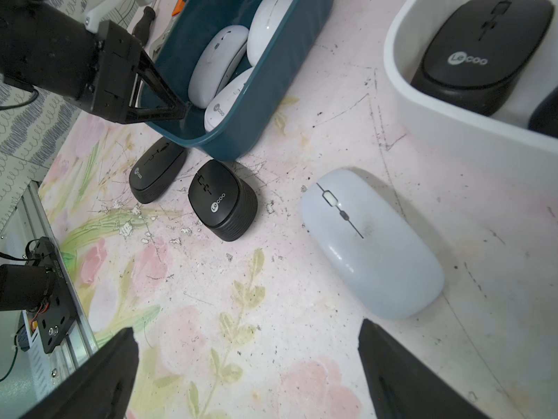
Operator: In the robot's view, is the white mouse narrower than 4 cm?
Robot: No
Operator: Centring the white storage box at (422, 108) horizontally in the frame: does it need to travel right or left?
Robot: Left
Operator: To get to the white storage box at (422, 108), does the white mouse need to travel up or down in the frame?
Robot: Up
